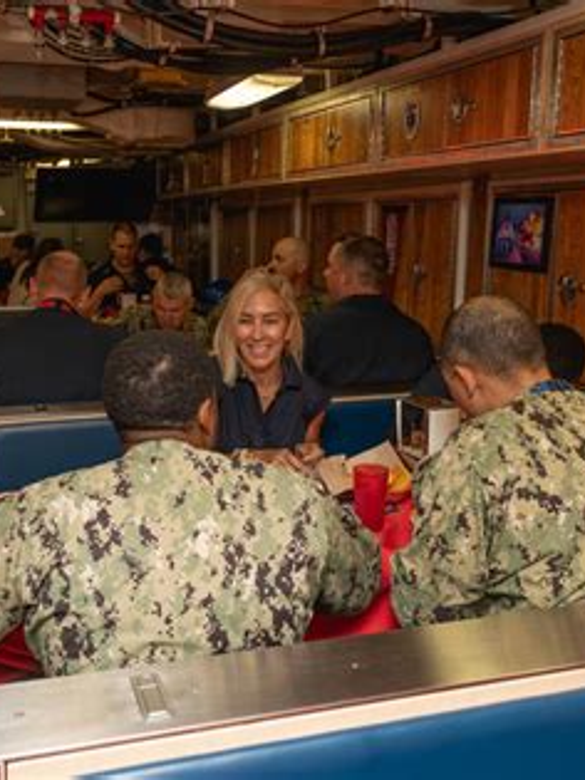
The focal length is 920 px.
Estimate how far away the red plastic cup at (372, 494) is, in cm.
227.0
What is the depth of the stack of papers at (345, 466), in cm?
265.6
